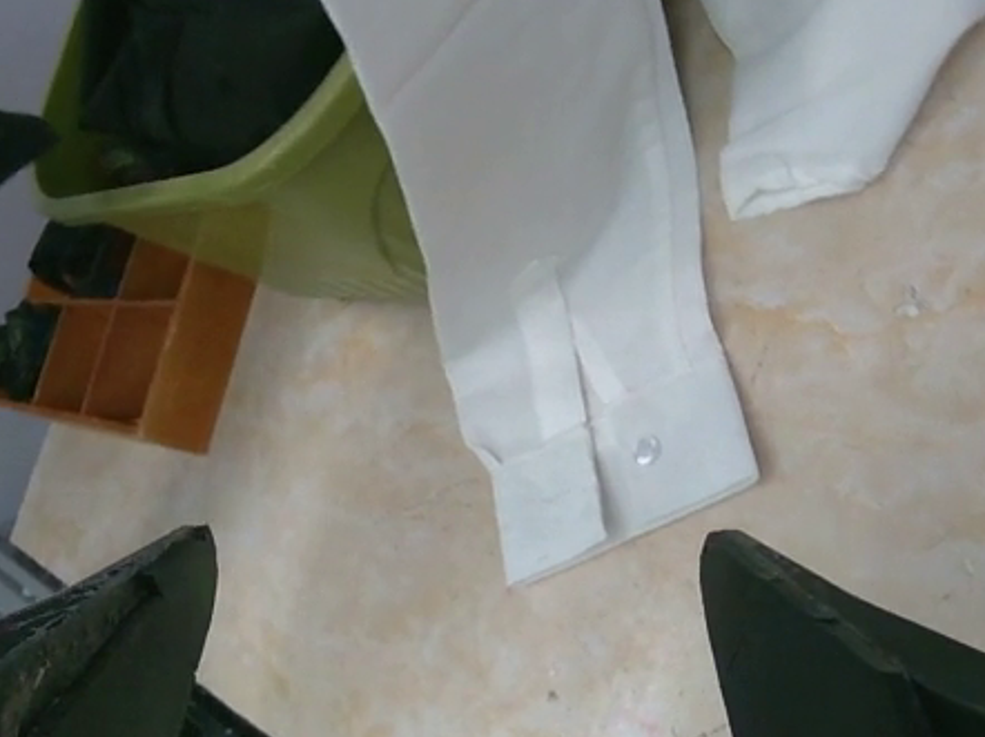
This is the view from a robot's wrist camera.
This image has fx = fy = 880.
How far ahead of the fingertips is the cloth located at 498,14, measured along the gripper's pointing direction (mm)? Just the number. 204
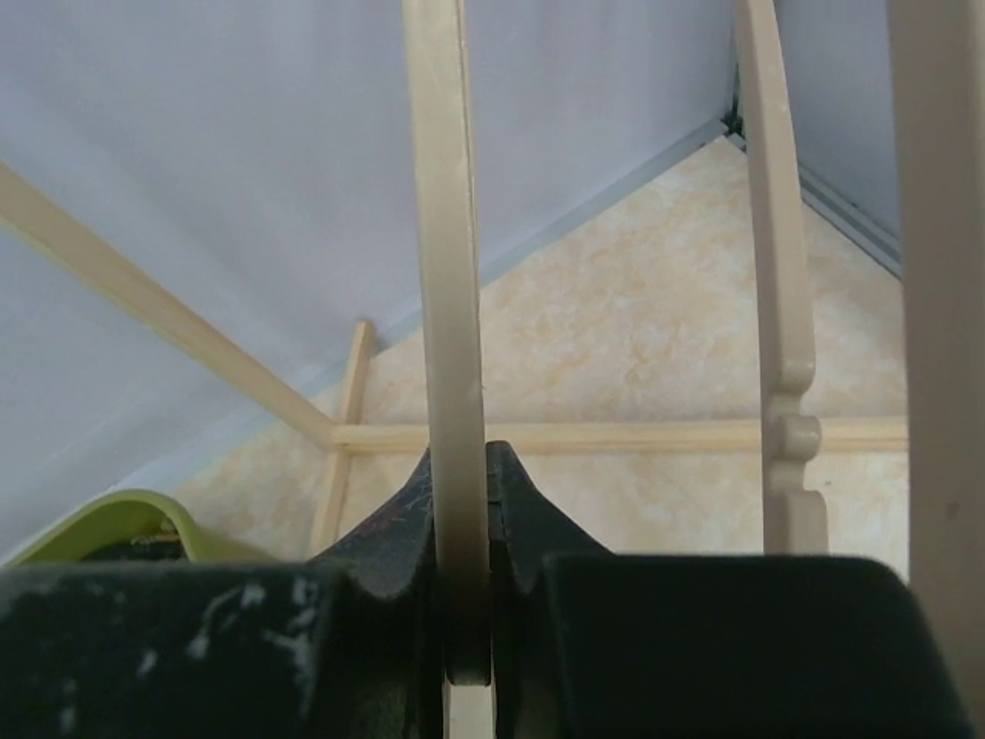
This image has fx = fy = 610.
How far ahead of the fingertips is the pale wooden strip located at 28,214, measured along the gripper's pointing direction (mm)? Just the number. 173
